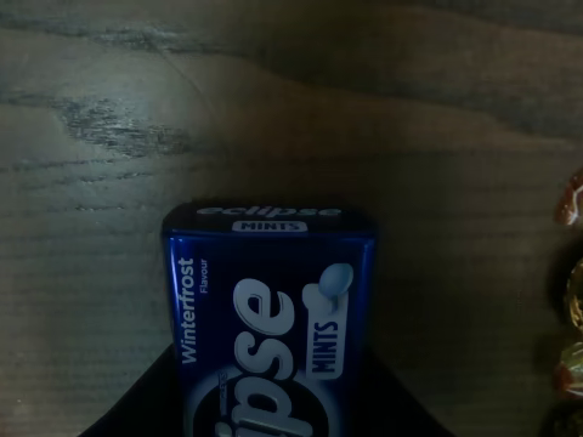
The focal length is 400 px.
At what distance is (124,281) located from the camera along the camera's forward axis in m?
0.094

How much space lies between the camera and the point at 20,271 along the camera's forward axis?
9.2 centimetres

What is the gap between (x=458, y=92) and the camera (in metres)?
0.088

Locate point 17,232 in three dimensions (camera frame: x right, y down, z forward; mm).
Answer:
(-64, 3, 90)

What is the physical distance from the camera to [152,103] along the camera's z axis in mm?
85

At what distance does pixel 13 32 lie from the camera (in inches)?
3.17

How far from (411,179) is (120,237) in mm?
68

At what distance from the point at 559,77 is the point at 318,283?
0.229 feet

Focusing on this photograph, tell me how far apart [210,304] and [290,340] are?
16mm

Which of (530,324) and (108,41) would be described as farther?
(530,324)

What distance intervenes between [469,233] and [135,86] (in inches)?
3.26

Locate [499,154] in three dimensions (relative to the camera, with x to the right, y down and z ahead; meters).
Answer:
(0.047, -0.014, 0.091)

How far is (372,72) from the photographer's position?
8.6cm

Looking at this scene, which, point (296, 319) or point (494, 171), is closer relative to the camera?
point (296, 319)

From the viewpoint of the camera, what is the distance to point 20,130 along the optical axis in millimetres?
85

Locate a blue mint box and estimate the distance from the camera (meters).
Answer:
(270,322), 0.072 meters

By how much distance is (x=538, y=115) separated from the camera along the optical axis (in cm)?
9.0
